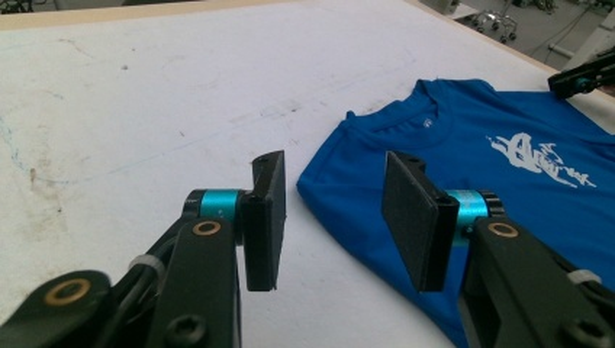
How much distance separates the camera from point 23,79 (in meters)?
0.235

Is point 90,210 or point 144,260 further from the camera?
point 90,210

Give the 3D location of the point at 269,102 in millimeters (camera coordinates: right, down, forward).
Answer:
(-34, -63, 276)

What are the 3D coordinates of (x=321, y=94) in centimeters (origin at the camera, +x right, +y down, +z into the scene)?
(1.3, -7.5, 30.0)

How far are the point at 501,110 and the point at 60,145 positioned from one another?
1.279ft

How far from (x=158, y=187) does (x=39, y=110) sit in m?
0.111

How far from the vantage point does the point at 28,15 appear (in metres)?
0.297

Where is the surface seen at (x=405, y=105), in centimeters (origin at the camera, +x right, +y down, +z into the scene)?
(9.6, -6.8, 31.0)

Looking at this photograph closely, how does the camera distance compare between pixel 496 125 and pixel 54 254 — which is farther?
pixel 496 125

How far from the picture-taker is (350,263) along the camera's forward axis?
182 millimetres

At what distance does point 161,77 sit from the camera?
270mm

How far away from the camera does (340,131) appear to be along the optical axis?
10.01 inches

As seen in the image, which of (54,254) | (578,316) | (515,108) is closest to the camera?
(578,316)

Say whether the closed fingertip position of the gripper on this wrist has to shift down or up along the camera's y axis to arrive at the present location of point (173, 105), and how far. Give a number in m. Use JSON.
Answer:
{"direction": "up", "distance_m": 0.056}

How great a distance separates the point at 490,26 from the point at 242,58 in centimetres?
313.9

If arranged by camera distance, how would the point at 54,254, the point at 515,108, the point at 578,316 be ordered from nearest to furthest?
the point at 578,316, the point at 54,254, the point at 515,108

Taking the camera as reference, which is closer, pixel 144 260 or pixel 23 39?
pixel 144 260

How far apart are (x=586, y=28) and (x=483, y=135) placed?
3.923 meters

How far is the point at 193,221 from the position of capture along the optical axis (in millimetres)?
74

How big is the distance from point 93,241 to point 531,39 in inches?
133.22

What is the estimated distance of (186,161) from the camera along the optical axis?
210 mm

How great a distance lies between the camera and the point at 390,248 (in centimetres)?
18.9

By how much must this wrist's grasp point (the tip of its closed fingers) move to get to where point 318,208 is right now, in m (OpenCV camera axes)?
(-0.003, 0.019, 0.086)

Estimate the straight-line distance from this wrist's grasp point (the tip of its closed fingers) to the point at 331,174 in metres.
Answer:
0.114

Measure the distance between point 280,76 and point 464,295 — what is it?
0.272 m

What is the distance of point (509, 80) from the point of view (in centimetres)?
42.1

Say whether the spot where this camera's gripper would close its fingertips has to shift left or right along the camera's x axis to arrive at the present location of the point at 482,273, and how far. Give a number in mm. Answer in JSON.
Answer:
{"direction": "right", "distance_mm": 28}
